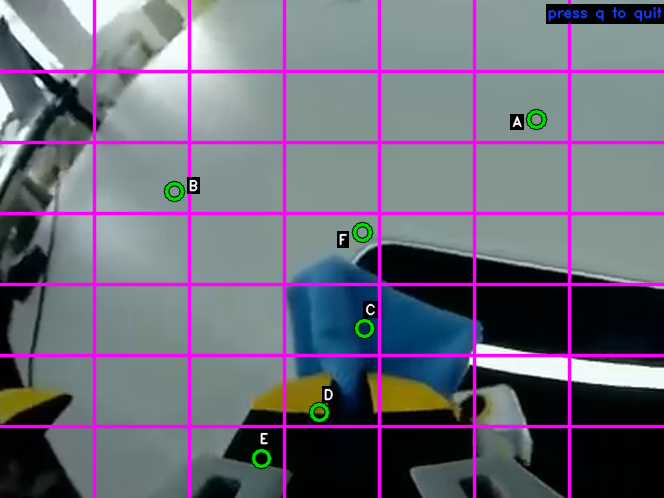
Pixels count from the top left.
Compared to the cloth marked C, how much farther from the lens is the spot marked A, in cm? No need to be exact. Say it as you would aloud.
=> Four centimetres
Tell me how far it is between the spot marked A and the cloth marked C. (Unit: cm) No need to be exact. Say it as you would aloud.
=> Fifteen centimetres
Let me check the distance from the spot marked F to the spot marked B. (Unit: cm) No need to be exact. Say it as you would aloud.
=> Eighteen centimetres
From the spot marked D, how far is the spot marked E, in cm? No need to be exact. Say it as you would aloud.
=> Two centimetres
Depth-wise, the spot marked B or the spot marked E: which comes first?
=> The spot marked E
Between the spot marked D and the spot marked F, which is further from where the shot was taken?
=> The spot marked F
